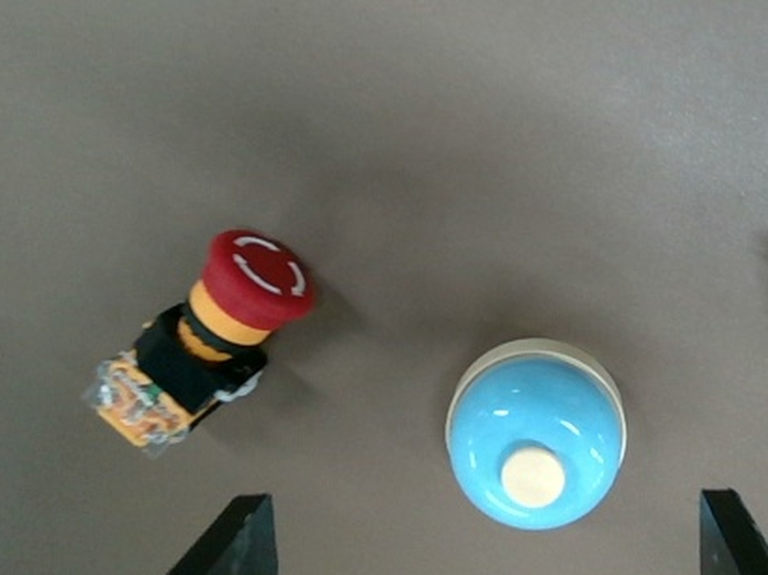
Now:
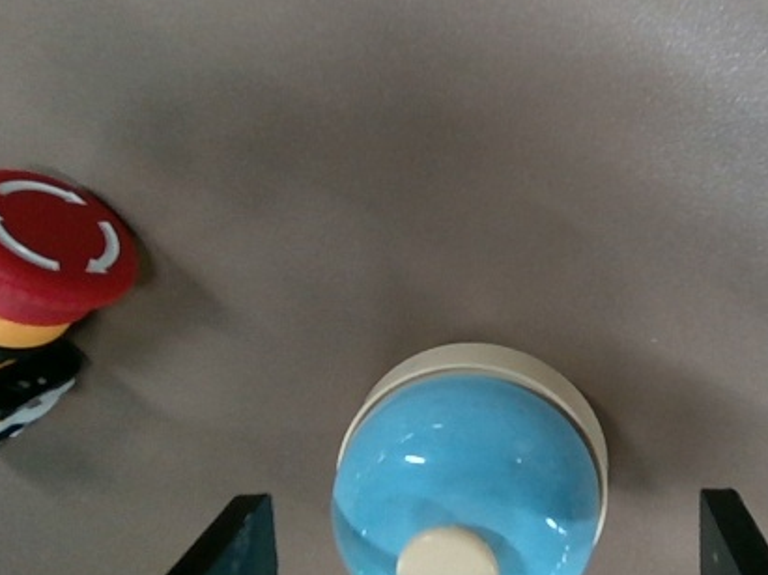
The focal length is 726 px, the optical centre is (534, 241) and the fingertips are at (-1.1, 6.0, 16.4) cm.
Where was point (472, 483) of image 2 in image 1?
[543, 423]
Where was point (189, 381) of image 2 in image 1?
[340, 371]
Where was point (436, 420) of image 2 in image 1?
[514, 388]
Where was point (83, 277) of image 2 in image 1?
[288, 297]
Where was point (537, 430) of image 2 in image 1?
[581, 390]
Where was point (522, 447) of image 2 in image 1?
[572, 401]
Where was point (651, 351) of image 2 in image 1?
[652, 341]
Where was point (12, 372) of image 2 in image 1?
[234, 362]
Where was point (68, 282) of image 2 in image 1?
[280, 301]
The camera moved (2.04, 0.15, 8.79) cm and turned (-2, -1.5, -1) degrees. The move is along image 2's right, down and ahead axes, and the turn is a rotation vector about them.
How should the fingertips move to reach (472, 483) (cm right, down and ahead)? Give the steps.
Same point in image 1: (543, 423)
Lens distortion: small
Corrected for the turn = (543, 423) rotated by (2, 1.5, 1) degrees = (559, 397)
Shift in x = 559 − 472 = 87 px
Pixels from centre = 559 − 534 = 25 px
Depth = (focal length × move right − pixels from centre × move ahead) / shift = (726 × 2.04 − 25 × 8.79) / 87 = (1481.04 − 219.75) / 87 = 1261.29 / 87 = 14.5 cm
Right of the camera = (x − centre x) × depth / focal length = (472 − 534) × 14.5 / 726 = -1.2 cm
Down from the camera = (y − centre y) × depth / focal length = (483 − 241) × 14.5 / 726 = 4.8 cm
Offset = (right, down, depth) − fingertips = (-1.2, 4.8, 14.5) − (-1.1, 6.0, 16.4) = (-0.1, -1.2, -1.9) cm
Between the fingers? maybe
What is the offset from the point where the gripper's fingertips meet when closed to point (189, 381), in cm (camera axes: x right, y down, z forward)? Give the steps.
Same point in image 1: (340, 371)
Lens distortion: small
Corrected for the turn = (340, 371) rotated by (2, 1.5, 1) degrees = (359, 341)
Shift in x = 359 − 189 = 170 px
Pixels from centre = 359 − 534 = -175 px
Depth = (focal length × move right − pixels from centre × move ahead) / shift = (726 × 2.04 − (-175) × 8.79) / 170 = (1481.04 − (-1538.25)) / 170 = 3019.29 / 170 = 17.8 cm
Right of the camera = (x − centre x) × depth / focal length = (189 − 534) × 17.8 / 726 = -8.5 cm
Down from the camera = (y − centre y) × depth / focal length = (381 − 241) × 17.8 / 726 = 3.4 cm
Offset = (right, down, depth) − fingertips = (-8.5, 3.4, 17.8) − (-1.1, 6.0, 16.4) = (-7.4, -2.6, 1.4) cm
Between the fingers? no
